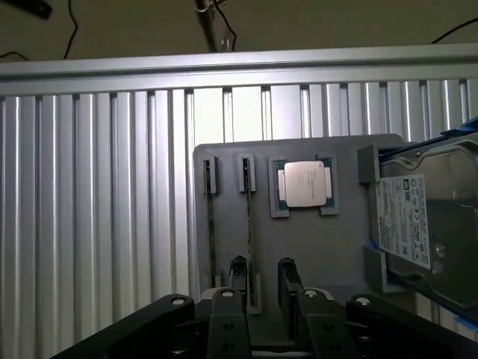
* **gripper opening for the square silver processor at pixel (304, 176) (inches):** 1.5
